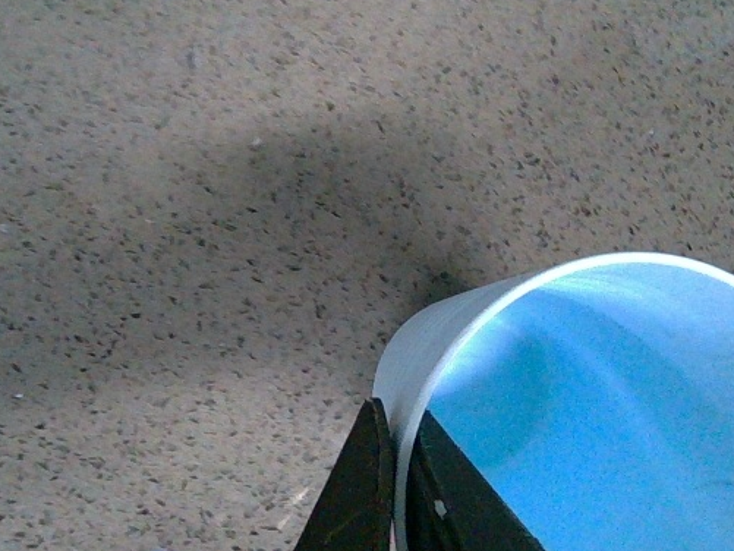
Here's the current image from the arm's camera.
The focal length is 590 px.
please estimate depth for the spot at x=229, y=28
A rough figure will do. Close to 19 cm.
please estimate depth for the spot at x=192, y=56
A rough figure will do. Close to 19 cm.
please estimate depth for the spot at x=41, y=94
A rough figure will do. Close to 18 cm.
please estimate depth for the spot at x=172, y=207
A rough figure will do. Close to 18 cm.
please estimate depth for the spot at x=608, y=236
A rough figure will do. Close to 20 cm.
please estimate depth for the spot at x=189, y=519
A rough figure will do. Close to 17 cm.
